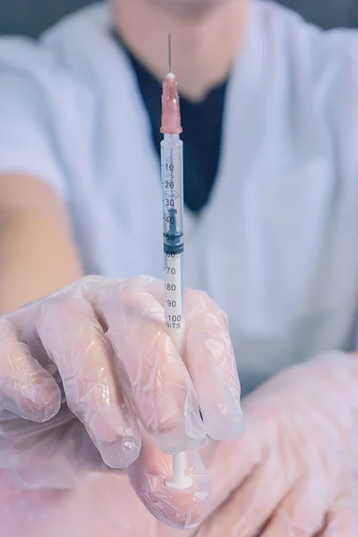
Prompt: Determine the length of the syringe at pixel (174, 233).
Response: 14.0 cm

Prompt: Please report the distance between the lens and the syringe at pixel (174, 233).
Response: 27.3 cm

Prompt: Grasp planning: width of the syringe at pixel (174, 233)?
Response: 0.6 cm

